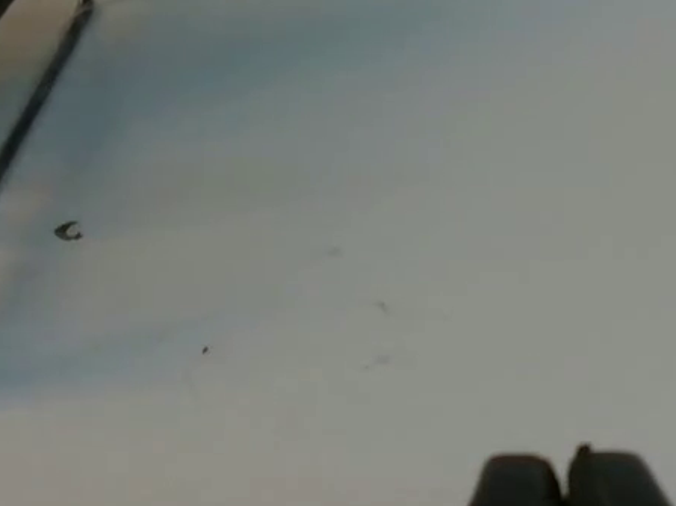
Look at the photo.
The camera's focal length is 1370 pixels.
Quick check: how far is point (55, 103) from point (560, 224)? I need it in cm. Leave out the unit.
19.1
i need the depth for point (530, 259)
I need it in cm. Leave out the unit.
41.0
How far away does point (560, 224) sit from the point where this was shot? I need it in cm. Leave out the unit.
42.4
is point (41, 236) nearer to camera compared to point (55, 103)
(yes/no)
yes
Tell me if point (341, 408) is beyond 80 centimeters from the camera. (yes/no)
no
